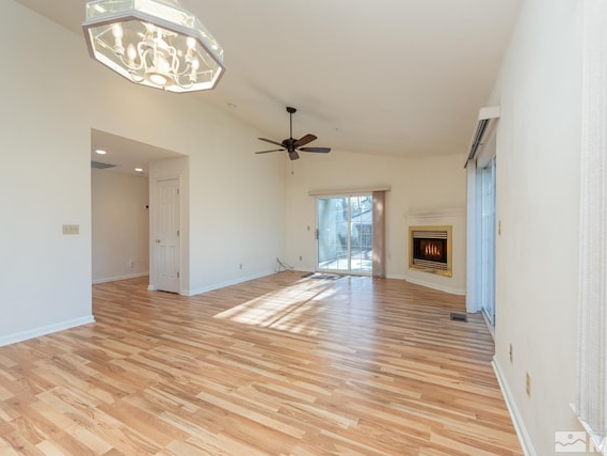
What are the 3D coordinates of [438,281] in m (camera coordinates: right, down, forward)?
(2.59, 1.02, 5.46)

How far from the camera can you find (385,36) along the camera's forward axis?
90.3 inches

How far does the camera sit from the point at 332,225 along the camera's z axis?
747cm

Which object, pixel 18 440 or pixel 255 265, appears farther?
pixel 255 265

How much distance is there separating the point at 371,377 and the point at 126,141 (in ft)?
14.2

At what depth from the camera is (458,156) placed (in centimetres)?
564

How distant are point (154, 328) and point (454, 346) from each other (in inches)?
130

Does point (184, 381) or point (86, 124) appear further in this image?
point (86, 124)

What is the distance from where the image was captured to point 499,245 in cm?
236

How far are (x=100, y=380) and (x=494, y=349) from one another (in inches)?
136

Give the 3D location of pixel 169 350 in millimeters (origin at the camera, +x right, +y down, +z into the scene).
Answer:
(-1305, 1190, 2748)

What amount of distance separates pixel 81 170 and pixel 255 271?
154 inches

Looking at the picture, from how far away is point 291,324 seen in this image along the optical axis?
11.5 feet

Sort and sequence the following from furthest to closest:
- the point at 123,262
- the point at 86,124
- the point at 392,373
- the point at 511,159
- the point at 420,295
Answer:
the point at 123,262
the point at 420,295
the point at 86,124
the point at 392,373
the point at 511,159

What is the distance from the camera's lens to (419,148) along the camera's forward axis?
5467 mm

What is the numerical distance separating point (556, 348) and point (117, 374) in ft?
9.42

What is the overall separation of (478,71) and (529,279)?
194cm

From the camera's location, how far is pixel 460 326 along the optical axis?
3401 mm

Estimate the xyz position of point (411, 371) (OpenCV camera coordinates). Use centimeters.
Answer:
(89, 118, 235)

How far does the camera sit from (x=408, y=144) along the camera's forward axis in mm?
5246

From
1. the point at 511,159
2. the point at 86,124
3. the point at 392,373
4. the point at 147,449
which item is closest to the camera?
the point at 147,449

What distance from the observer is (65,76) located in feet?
10.9

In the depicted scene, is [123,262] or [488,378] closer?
[488,378]
